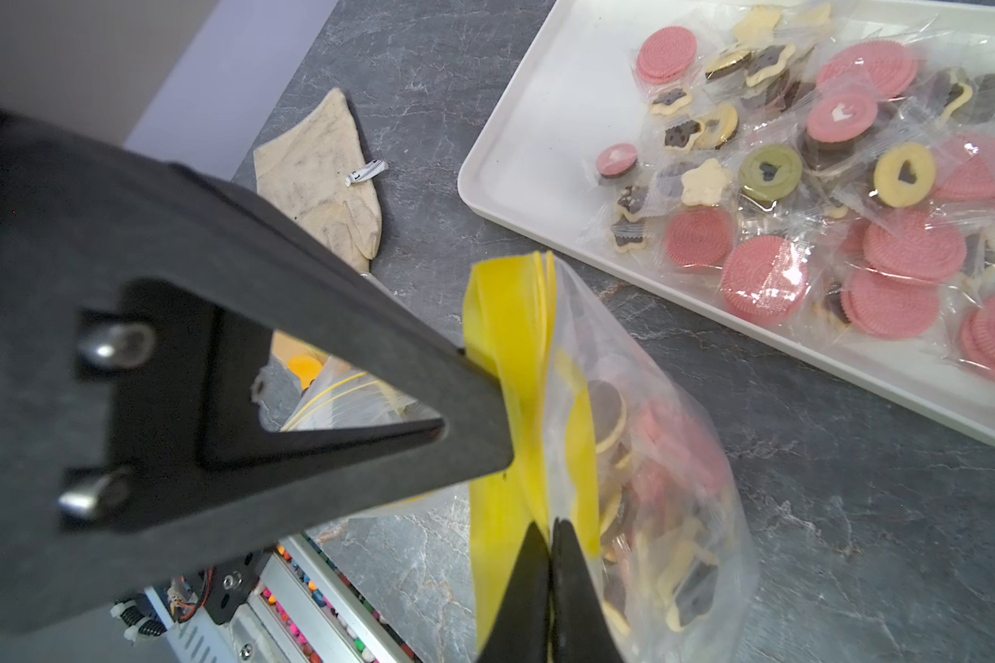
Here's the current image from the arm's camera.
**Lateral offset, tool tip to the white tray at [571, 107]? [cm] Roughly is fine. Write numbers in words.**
Right two centimetres.

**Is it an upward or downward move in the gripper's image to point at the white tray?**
Up.

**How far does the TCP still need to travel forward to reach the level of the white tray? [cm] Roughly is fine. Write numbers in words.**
Thirty-one centimetres.

